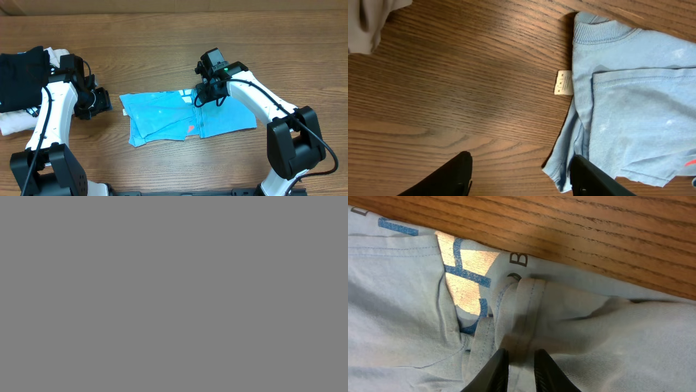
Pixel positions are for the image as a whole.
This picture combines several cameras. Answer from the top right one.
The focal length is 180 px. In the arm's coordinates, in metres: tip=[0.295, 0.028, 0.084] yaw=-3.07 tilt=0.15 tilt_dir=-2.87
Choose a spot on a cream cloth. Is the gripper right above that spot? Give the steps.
Cream cloth: at (370, 21)
Spot straight below the gripper: (508, 93)
Gap right in the picture ≈ -0.079 m
Gap up in the picture ≈ 0.068 m
Picture right, in the arm's axes = (cos(yaw), sin(yaw)) = (cos(-3.07), sin(-3.07)) = (-0.997, -0.072)
Picture up, in the arm's axes = (-sin(yaw), cos(yaw)) = (0.072, -0.997)
Move = gap right × picture right + gap up × picture up = -0.079 × (-0.997, -0.072) + 0.068 × (0.072, -0.997) = (0.084, -0.062) m
Target = tip + move = (0.295, 0.028) + (0.084, -0.062) = (0.379, -0.034) m
Distance to move = √(0.084² + (-0.062)²) = 0.104 m
Lined up (within 0.02 m)? 0.104 ≥ 0.02, so no
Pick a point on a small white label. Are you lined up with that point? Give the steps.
Small white label: at (564, 83)
Spot straight below the gripper: (508, 93)
Gap right in the picture ≈ 0.058 m
Gap up in the picture ≈ 0.009 m
Picture right, in the arm's axes = (cos(yaw), sin(yaw)) = (cos(-3.07), sin(-3.07)) = (-0.997, -0.072)
Picture up, in the arm's axes = (-sin(yaw), cos(yaw)) = (0.072, -0.997)
Move = gap right × picture right + gap up × picture up = 0.058 × (-0.997, -0.072) + 0.009 × (0.072, -0.997) = (-0.057, -0.013) m
Target = tip + move = (0.295, 0.028) + (-0.057, -0.013) = (0.238, 0.015) m
Distance to move = √((-0.057)² + (-0.013)²) = 0.058 m
Lined up (within 0.02 m)? 0.058 ≥ 0.02, so no
